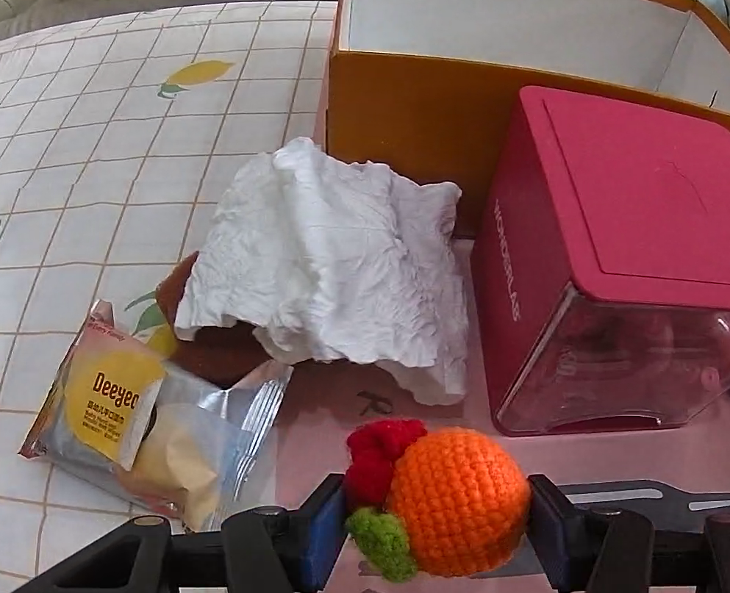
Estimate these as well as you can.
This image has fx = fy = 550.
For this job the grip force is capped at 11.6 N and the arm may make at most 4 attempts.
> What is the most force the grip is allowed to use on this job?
11.6 N
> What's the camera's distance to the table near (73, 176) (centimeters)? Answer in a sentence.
The image puts the table near (73, 176) at a depth of 34.9 cm.
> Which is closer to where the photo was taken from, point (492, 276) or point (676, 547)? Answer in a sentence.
Of the two, point (492, 276) and point (676, 547), the one nearest the camera is point (676, 547).
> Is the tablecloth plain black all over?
No, it is white with a grid of lines and lemon prints.
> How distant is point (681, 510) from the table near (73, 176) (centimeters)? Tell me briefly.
Straight-line distance, the table near (73, 176) to point (681, 510): 43.3 cm.
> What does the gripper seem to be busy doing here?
Gripping a small crocheted item
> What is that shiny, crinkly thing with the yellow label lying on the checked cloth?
It is a small plastic packet with a partly clear wrapper.
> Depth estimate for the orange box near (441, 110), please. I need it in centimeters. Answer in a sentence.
Measured from the camera, the orange box near (441, 110) is 24.6 cm away.
